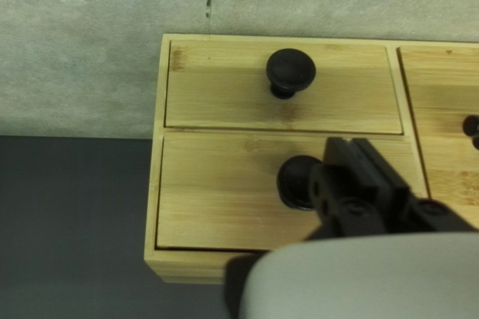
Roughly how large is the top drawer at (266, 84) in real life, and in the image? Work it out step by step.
Physical size ≈ 15.2 cm
Edge pixels: (168, 81), (393, 88)
Apparent size = √((393 - 168)² + (88 - 81)²) = 225 px
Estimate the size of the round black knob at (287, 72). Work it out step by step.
Physical size ≈ 3.1 cm
Edge pixels: (268, 78), (315, 65)
Apparent size = √((315 - 268)² + (78 - 65)²) = 49 px
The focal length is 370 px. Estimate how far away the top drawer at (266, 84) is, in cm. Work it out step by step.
Depth = focal length × physical size / apparent size = 370 × 15.2 / 225 = 25.0 cm
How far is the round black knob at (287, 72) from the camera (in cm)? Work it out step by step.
Depth = focal length × physical size / apparent size = 370 × 3.1 / 49 = 23.4 cm
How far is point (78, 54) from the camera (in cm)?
30.2
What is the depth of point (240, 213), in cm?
21.5
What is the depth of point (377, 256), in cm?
7.7
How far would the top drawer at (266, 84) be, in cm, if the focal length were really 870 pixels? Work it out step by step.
Depth = focal length × physical size / apparent size = 870 × 15.2 / 225 = 58.8 cm
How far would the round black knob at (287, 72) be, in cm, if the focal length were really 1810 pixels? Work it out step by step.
Depth = focal length × physical size / apparent size = 1810 × 3.1 / 49 = 114.5 cm
